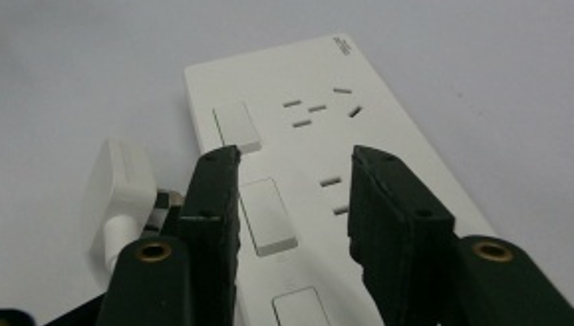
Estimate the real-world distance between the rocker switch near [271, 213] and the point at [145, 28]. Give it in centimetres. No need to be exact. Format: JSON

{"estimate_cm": 18}

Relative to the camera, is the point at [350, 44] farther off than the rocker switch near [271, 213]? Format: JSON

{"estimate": true}

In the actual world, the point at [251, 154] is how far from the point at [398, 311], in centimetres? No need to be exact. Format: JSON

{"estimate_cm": 10}

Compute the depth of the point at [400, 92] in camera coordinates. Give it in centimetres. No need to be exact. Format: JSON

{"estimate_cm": 22}

